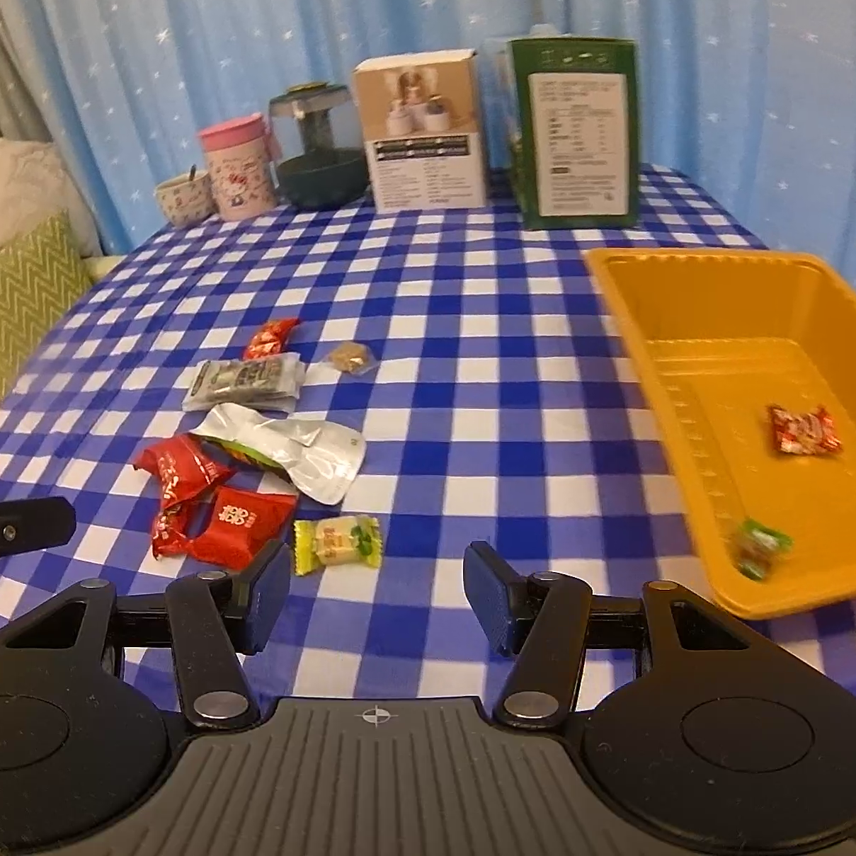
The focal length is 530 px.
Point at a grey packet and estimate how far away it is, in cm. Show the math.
Pixel: (246, 381)
Edges: (192, 382), (306, 382)
Apparent size = 306 − 192 = 114 px
True size ≈ 8.5 cm
Depth = focal length × true size ÷ apparent size = 530 × 8.5 ÷ 114 = 39.5 cm
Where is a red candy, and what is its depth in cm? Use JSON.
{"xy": [802, 431], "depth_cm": 24.3}
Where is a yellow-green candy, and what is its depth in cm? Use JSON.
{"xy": [337, 542], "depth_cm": 26.2}
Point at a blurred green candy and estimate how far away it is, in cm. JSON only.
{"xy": [755, 548], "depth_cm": 20.4}
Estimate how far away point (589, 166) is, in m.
0.45
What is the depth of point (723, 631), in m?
0.07
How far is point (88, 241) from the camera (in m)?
1.25
